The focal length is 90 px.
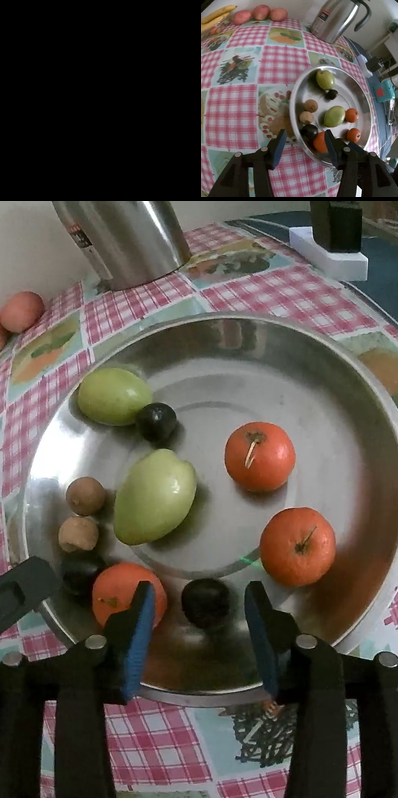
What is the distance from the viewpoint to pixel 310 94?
0.204 m

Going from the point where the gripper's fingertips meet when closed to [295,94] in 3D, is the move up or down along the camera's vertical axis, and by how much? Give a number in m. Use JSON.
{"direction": "up", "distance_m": 0.053}

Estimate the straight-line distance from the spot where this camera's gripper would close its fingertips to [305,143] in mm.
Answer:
32

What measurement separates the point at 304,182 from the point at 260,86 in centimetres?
21.7

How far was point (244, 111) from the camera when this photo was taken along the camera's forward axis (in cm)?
15.2

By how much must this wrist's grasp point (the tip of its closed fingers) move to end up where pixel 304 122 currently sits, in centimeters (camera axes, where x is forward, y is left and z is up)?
(3.6, -0.3, 0.3)

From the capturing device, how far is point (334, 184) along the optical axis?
13.8cm

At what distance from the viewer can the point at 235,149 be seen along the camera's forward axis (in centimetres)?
12.0

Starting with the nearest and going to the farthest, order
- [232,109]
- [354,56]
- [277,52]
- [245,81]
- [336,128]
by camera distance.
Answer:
[232,109], [245,81], [336,128], [277,52], [354,56]

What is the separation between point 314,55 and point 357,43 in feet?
1.560

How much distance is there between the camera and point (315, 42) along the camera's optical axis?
282 millimetres

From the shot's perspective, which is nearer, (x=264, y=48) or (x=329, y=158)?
(x=329, y=158)

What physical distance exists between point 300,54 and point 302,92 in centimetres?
12.2

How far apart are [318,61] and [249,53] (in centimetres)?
19.0

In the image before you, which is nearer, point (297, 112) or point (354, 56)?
point (297, 112)

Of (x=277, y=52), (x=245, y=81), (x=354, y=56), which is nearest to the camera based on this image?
(x=245, y=81)

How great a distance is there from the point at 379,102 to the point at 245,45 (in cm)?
55.5

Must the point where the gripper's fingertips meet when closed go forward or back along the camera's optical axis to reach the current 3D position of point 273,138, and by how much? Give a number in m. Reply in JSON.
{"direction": "forward", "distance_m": 0.025}

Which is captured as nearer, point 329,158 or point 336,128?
point 329,158

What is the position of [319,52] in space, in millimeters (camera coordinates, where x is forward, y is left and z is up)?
(269, -62, 148)

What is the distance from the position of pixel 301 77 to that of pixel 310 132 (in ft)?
0.329

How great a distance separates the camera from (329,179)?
143 millimetres

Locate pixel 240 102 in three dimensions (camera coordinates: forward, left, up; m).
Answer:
(0.154, 0.115, -0.005)

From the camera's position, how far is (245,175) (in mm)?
48

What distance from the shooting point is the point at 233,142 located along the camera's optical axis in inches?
4.88

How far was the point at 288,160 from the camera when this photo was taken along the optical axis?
143 millimetres

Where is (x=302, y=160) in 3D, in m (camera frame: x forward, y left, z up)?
(0.151, -0.004, -0.118)
